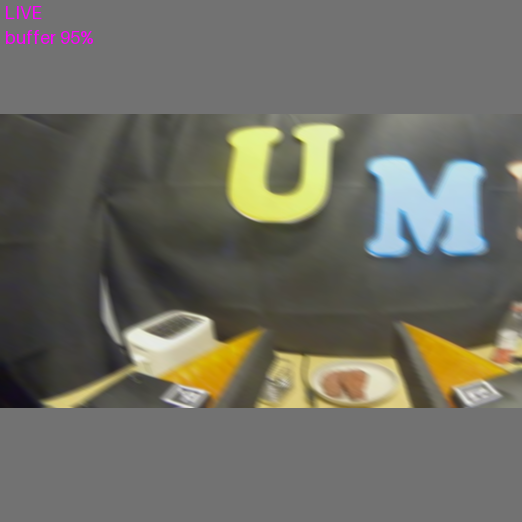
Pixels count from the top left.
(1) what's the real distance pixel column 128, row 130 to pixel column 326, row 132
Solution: Straight line: 0.816 m.
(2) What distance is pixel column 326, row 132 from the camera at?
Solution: The camera is 0.650 m from pixel column 326, row 132.
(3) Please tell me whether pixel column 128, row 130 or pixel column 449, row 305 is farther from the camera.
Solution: Pixel column 128, row 130 is deeper.
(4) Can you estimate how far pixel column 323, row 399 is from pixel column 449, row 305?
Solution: Roughly 0.449 m in a straight line.
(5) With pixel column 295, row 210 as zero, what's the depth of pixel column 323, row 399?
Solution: -0.191 m, approximately.
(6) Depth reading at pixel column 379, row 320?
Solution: Close to 0.636 m.
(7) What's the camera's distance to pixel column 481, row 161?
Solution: I'd say 0.495 m.
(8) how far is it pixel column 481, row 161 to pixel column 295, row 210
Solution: Around 0.617 m, point to point.
